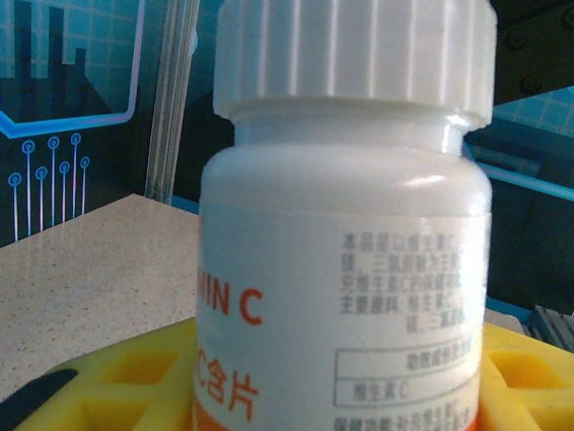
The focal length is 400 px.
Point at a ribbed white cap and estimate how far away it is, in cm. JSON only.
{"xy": [359, 29], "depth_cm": 4.3}
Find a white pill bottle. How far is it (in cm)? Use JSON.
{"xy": [346, 207], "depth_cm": 4.3}
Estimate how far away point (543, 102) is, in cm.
60.6
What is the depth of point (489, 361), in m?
0.063
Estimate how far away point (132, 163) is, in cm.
70.2
